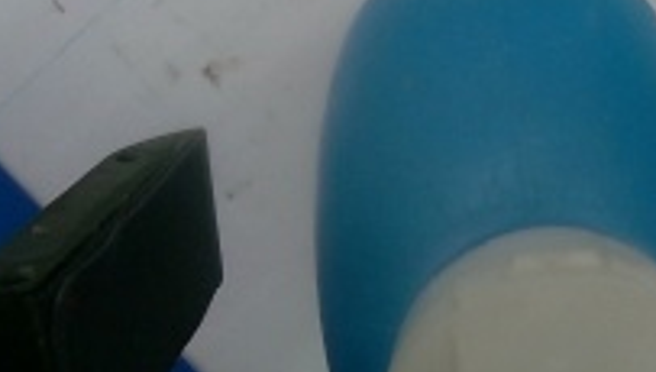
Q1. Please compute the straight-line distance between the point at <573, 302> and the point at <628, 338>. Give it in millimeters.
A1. My estimate is 5mm.

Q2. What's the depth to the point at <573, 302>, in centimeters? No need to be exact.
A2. Maybe 5cm.

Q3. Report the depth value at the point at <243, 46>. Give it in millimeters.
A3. Roughly 246mm.

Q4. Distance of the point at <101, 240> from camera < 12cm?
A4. Yes.

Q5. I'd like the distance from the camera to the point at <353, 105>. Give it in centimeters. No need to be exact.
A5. Roughly 9cm.

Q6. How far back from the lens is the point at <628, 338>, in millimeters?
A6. It's about 52mm away.

